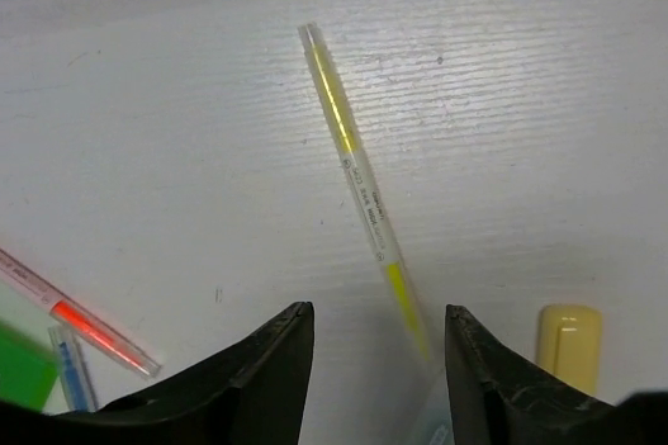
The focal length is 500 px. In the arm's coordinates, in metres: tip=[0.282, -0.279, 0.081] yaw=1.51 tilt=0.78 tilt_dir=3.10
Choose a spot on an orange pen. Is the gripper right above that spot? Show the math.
Orange pen: at (19, 277)
Going straight down, the gripper lands at: (386, 282)
Gap right in the image ≈ -0.167 m
Gap up in the image ≈ 0.000 m
Image right, in the arm's axes = (cos(yaw), sin(yaw)) = (cos(1.51), sin(1.51)) = (0.061, 0.998)
Image up, in the arm's axes = (-sin(yaw), cos(yaw)) = (-0.998, 0.061)
Move = gap right × image right + gap up × image up = -0.167 × (0.061, 0.998) + 0.000 × (-0.998, 0.061) = (-0.010, -0.167) m
New position = tip + move = (0.282, -0.279) + (-0.010, -0.167) = (0.272, -0.446) m
Length of the move = √((-0.010)² + (-0.167)²) = 0.167 m
Lined up (within 0.02 m)? 0.167 ≥ 0.02, so no
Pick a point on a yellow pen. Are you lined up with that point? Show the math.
Yellow pen: at (355, 162)
Going straight down, the gripper lands at: (386, 282)
Gap right in the image ≈ -0.013 m
Gap up in the image ≈ 0.050 m
Image right, in the arm's axes = (cos(yaw), sin(yaw)) = (cos(1.51), sin(1.51)) = (0.061, 0.998)
Image up, in the arm's axes = (-sin(yaw), cos(yaw)) = (-0.998, 0.061)
Move = gap right × image right + gap up × image up = -0.013 × (0.061, 0.998) + 0.050 × (-0.998, 0.061) = (-0.051, -0.010) m
New position = tip + move = (0.282, -0.279) + (-0.051, -0.010) = (0.231, -0.289) m
Length of the move = √((-0.051)² + (-0.010)²) = 0.052 m
Lined up (within 0.02 m)? 0.052 ≥ 0.02, so no
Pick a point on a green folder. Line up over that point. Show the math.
Green folder: at (28, 372)
Going straight down, the gripper lands at: (386, 282)
Gap right in the image ≈ -0.167 m
Gap up in the image ≈ -0.044 m
Image right, in the arm's axes = (cos(yaw), sin(yaw)) = (cos(1.51), sin(1.51)) = (0.061, 0.998)
Image up, in the arm's axes = (-sin(yaw), cos(yaw)) = (-0.998, 0.061)
Move = gap right × image right + gap up × image up = -0.167 × (0.061, 0.998) + (-0.044) × (-0.998, 0.061) = (0.034, -0.169) m
New position = tip + move = (0.282, -0.279) + (0.034, -0.169) = (0.316, -0.448) m
Length of the move = √(0.034² + (-0.169)²) = 0.172 m
Lined up to begin with (within 0.02 m)? 0.172 ≥ 0.02, so no
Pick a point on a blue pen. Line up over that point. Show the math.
Blue pen: at (79, 393)
Going straight down, the gripper lands at: (386, 282)
Gap right in the image ≈ -0.144 m
Gap up in the image ≈ -0.055 m
Image right, in the arm's axes = (cos(yaw), sin(yaw)) = (cos(1.51), sin(1.51)) = (0.061, 0.998)
Image up, in the arm's axes = (-sin(yaw), cos(yaw)) = (-0.998, 0.061)
Move = gap right × image right + gap up × image up = -0.144 × (0.061, 0.998) + (-0.055) × (-0.998, 0.061) = (0.046, -0.147) m
New position = tip + move = (0.282, -0.279) + (0.046, -0.147) = (0.328, -0.426) m
Length of the move = √(0.046² + (-0.147)²) = 0.154 m
Lined up to begin with (within 0.02 m)? 0.154 ≥ 0.02, so no
